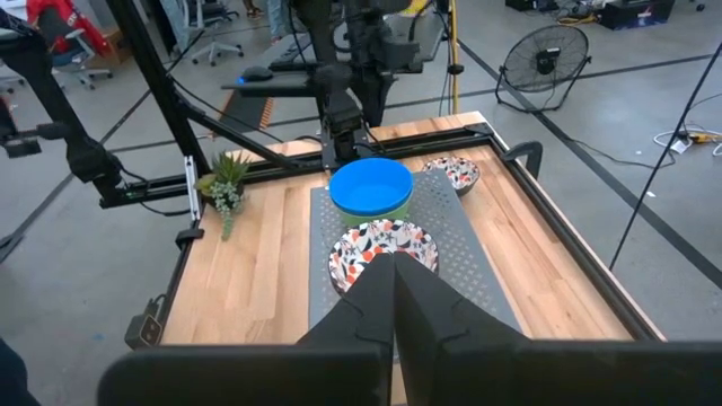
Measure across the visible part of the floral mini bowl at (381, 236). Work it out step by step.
Actual size ~ 12.0 cm
Edge pixels: (328, 263), (433, 240)
Size in the image = sqrt((433 - 328)**2 + (263 - 240)**2) = 107 px
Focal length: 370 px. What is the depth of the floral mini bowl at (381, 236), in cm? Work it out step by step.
Depth = focal length * actual size / size in the image = 370 * 12.0 / 107 = 41.5 cm
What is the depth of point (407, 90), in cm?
325.7
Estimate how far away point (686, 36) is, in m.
3.416
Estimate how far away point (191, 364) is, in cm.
3.5
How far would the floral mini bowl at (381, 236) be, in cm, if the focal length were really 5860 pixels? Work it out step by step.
Depth = focal length * actual size / size in the image = 5860 * 12.0 / 107 = 657.2 cm
